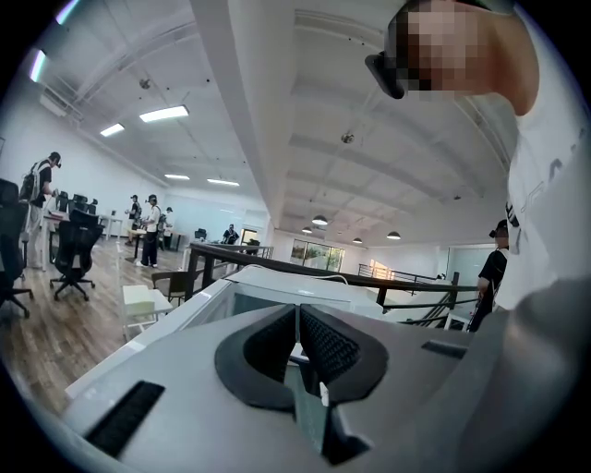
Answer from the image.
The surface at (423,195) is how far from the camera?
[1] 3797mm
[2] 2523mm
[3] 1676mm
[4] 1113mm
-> 1
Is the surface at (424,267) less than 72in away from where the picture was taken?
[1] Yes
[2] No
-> 2
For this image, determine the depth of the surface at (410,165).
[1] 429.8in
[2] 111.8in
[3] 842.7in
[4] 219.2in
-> 2
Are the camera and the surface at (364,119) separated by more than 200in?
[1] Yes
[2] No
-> 2
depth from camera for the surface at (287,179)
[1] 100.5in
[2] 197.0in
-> 2
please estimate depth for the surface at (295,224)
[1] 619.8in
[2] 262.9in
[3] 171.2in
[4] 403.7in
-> 2
